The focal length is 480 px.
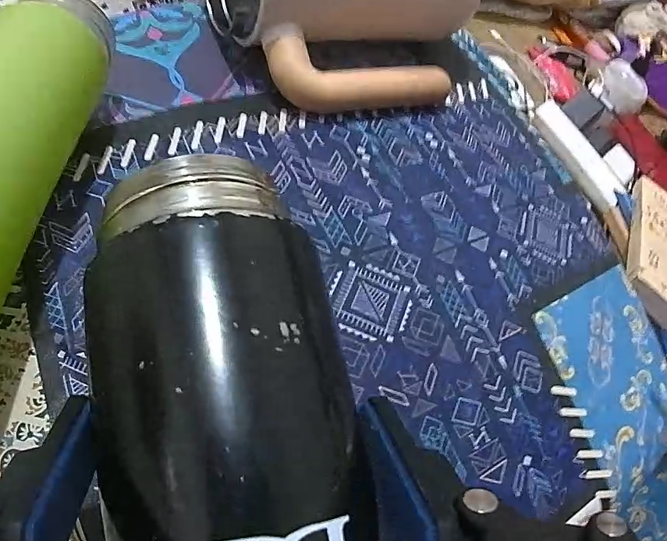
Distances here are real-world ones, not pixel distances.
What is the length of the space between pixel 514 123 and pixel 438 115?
0.051m

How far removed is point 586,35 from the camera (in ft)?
2.542

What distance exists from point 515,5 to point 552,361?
751 millimetres

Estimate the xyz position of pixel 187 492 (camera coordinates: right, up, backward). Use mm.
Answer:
(-24, -39, -75)

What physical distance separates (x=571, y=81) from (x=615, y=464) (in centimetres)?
67.5

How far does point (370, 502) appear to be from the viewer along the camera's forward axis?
9.2 cm

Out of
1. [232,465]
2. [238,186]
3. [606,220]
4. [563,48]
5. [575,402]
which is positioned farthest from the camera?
[563,48]

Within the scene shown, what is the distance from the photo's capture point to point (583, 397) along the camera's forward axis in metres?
0.181

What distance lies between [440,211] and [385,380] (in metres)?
0.081

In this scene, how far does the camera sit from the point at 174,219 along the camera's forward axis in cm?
9.9

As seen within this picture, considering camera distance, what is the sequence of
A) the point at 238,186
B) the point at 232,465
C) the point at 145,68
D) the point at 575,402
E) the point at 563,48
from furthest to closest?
the point at 563,48 → the point at 145,68 → the point at 575,402 → the point at 238,186 → the point at 232,465

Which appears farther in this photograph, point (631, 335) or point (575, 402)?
point (631, 335)

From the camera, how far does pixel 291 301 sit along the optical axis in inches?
3.92

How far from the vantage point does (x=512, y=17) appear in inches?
28.27

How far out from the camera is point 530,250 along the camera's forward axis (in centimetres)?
20.9

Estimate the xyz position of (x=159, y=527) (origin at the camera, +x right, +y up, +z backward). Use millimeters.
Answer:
(-29, -47, -73)

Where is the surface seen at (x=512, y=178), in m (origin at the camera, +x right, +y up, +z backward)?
(0.092, 0.046, -0.228)

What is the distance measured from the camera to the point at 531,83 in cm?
62.8

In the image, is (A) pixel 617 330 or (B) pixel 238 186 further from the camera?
(A) pixel 617 330

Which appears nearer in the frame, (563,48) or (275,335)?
(275,335)

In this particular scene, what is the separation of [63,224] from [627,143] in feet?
2.060

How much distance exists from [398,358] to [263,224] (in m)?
0.081

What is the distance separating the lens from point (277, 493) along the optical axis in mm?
78
